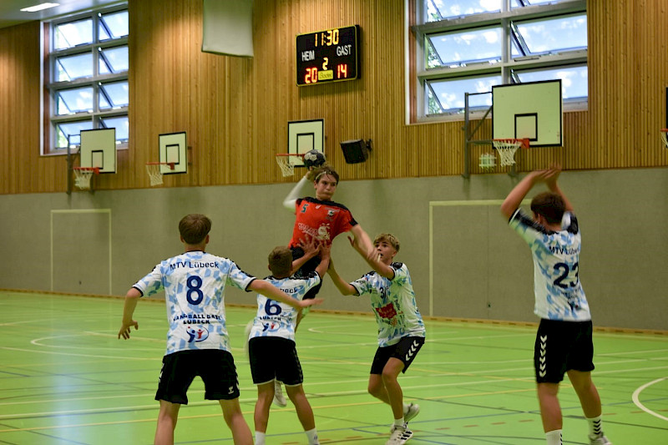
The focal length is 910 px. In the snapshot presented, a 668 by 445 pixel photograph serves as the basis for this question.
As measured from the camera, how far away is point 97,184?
26656 mm

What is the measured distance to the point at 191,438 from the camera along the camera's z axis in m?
7.35

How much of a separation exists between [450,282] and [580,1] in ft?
20.4

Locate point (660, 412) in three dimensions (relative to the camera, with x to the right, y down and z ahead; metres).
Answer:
(3.04, 1.78, 8.52)

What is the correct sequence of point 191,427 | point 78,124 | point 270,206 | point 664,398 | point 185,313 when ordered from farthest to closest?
point 78,124, point 270,206, point 664,398, point 191,427, point 185,313

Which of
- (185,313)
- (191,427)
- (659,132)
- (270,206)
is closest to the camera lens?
(185,313)

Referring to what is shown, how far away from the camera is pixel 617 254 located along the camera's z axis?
16844 millimetres

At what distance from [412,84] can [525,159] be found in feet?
11.2

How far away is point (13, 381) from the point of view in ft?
34.7

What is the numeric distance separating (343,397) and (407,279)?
7.92ft

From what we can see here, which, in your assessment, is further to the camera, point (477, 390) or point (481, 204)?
point (481, 204)

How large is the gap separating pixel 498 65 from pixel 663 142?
4365mm

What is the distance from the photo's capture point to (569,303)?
236 inches

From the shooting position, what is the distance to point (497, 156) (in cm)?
1834

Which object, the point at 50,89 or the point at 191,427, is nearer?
the point at 191,427

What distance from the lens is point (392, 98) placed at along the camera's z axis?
20.0m

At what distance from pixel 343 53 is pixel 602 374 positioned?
37.5 ft

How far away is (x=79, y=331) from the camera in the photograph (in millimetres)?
16719

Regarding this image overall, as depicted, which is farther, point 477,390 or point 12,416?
point 477,390

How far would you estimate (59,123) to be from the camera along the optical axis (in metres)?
28.8

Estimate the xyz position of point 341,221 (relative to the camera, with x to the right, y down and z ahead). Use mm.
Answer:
(66, -8, 8539)

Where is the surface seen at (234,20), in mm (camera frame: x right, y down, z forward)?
(-2431, -4922, 22219)

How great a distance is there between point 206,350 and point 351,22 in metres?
16.2
